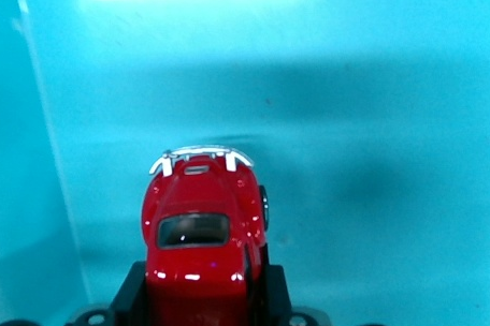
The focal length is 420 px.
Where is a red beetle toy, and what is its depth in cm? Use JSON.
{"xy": [204, 281], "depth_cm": 12.9}
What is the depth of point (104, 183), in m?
0.209
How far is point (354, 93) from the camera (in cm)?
19.5
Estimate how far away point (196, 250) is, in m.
0.131
